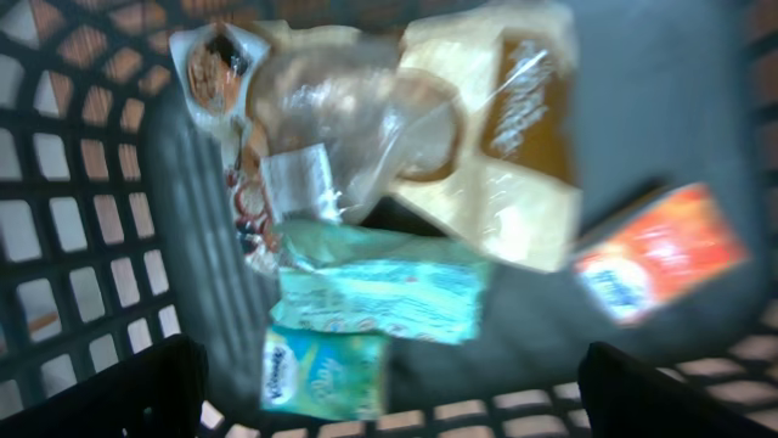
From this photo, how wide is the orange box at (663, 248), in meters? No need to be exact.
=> about 0.05m
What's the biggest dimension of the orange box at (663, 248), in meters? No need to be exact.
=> about 0.09m
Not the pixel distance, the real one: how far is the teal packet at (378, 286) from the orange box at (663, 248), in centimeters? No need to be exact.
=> about 16cm
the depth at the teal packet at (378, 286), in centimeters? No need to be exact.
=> about 23cm
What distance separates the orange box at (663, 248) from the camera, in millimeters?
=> about 223mm
